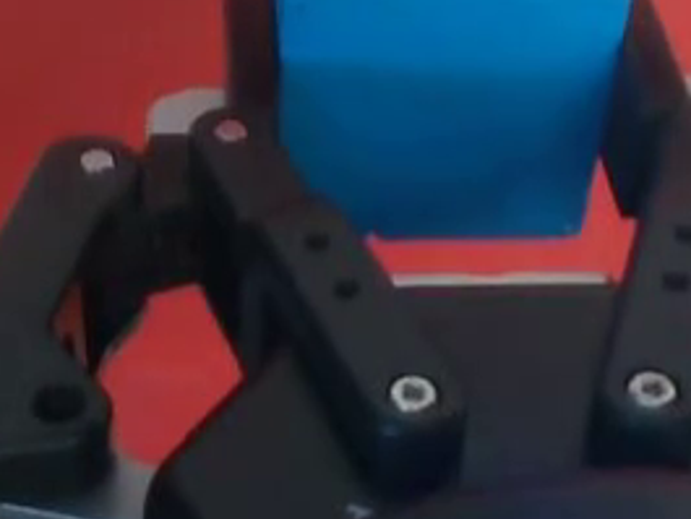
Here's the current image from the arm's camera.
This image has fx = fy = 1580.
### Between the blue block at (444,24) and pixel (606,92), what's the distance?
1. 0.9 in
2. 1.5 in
1.

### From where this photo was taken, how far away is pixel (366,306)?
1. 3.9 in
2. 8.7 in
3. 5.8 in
3.

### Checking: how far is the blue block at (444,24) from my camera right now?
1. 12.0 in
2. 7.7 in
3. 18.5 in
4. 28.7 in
2.

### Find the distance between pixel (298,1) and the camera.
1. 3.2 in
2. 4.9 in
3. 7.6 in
3.

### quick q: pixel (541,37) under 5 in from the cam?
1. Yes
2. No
2.

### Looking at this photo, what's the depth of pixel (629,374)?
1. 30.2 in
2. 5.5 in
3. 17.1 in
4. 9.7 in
2.

